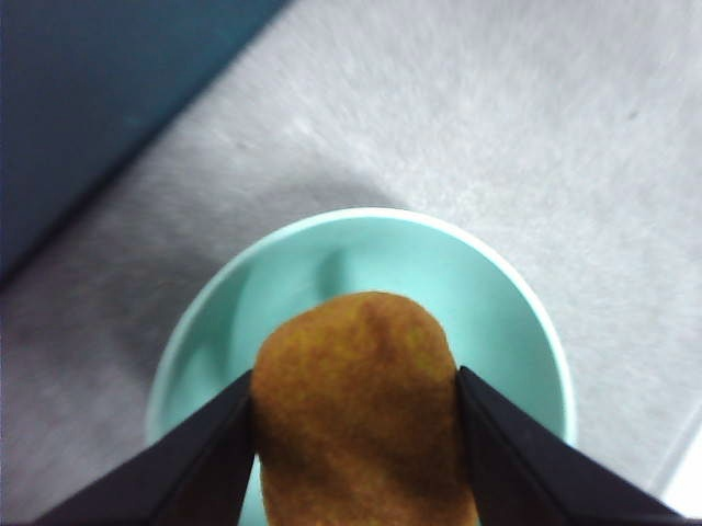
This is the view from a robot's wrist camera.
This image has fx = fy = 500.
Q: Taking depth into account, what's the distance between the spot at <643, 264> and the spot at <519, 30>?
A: 12 centimetres.
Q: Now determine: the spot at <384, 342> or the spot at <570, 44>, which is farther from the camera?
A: The spot at <570, 44>.
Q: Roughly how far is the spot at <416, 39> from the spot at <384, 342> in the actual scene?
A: 16 centimetres.
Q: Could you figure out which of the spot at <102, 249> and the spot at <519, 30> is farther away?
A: The spot at <519, 30>.
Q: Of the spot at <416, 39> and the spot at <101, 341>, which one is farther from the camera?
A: The spot at <416, 39>.
